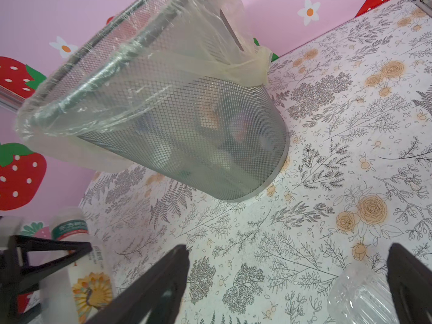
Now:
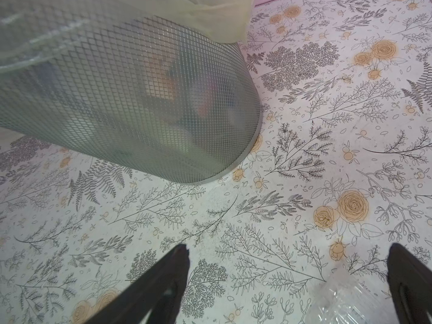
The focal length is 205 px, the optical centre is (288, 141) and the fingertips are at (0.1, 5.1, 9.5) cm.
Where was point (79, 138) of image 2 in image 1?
[162, 159]
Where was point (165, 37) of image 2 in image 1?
[211, 88]
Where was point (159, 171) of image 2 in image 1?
[210, 188]
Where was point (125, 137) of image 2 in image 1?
[188, 157]
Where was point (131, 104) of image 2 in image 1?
[192, 133]
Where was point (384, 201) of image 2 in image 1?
[402, 203]
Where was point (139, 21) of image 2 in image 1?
[196, 81]
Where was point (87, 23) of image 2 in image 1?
[170, 86]
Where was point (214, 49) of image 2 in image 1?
[244, 92]
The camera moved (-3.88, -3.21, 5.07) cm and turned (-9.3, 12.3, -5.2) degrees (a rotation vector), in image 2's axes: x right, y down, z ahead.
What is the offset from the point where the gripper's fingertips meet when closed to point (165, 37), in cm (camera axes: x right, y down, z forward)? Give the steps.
In image 1: (211, 88)
Lens distortion: small
Without the rotation = (211, 88) rotated by (9.3, -12.3, 5.2) degrees = (156, 31)
Disparity in x = 156 - 165 = -9 px, too small to triangulate
Depth ≈ 14.8 cm
Right of the camera ≈ -8.9 cm
Down from the camera ≈ -7.0 cm
From the fingertips = (right, down, depth) - fingertips = (-8.9, -7.0, 14.8) - (0.1, 5.1, 9.5) = (-9.0, -12.1, 5.3) cm
Would closing now pinch that exact spot? no
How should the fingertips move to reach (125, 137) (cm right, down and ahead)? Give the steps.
In image 1: (188, 157)
Lens distortion: small, but non-square pixels can throw off triangulation
Depth ≈ 18.0 cm
Right of the camera = (x - centre x) × depth / focal length = (125 - 288) × 18.0 / 205 = -14.3 cm
Down from the camera = (y - centre y) × depth / focal length = (137 - 141) × 18.0 / 205 = -0.4 cm
From the fingertips = (right, down, depth) - fingertips = (-14.3, -0.4, 18.0) - (0.1, 5.1, 9.5) = (-14.4, -5.5, 8.5) cm
Would closing now pinch that exact spot? no
